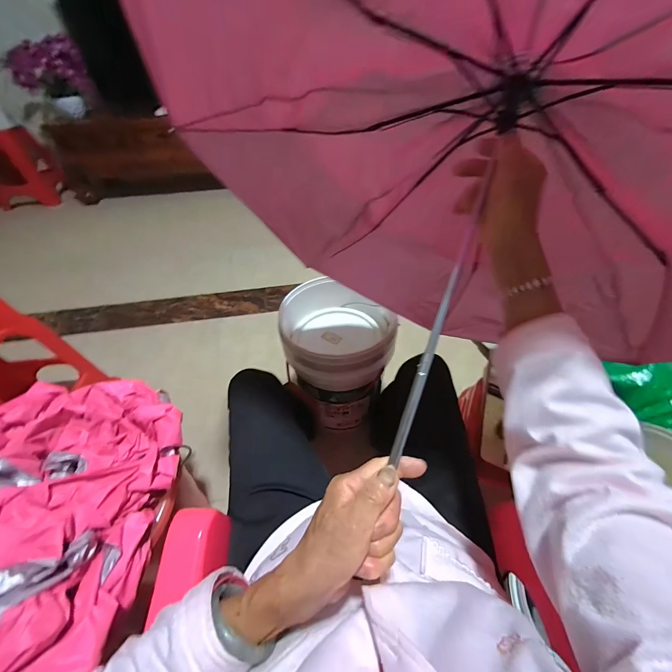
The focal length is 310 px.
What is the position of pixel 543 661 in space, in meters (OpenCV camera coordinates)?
(0.121, 0.190, 0.178)

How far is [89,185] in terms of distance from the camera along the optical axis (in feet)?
6.658

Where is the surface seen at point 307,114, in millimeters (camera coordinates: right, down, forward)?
(-45, -350, 483)

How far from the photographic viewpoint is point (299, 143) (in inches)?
21.23

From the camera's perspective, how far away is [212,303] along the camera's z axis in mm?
1413

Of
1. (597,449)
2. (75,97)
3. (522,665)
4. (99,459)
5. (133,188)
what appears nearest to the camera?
(522,665)

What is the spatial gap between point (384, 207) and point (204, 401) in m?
0.873

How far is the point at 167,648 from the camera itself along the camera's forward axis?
0.244 metres

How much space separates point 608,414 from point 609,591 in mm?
131

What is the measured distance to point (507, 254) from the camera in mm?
321

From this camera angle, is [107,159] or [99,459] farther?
[107,159]

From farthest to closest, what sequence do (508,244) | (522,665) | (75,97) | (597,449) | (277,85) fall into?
(75,97)
(277,85)
(508,244)
(597,449)
(522,665)

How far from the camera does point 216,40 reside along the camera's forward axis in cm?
39.2

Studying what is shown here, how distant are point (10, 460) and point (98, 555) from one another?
265 mm

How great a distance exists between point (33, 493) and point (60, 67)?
2155 mm

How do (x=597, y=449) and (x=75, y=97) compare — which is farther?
(x=75, y=97)

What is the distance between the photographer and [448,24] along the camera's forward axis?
0.345m

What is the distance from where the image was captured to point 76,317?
4.545 feet

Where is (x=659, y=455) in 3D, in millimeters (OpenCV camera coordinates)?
(779, 289, 738)

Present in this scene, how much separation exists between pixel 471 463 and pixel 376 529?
344mm

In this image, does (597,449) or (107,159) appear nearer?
(597,449)

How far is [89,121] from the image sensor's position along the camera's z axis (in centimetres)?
174.8

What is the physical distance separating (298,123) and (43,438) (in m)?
0.726
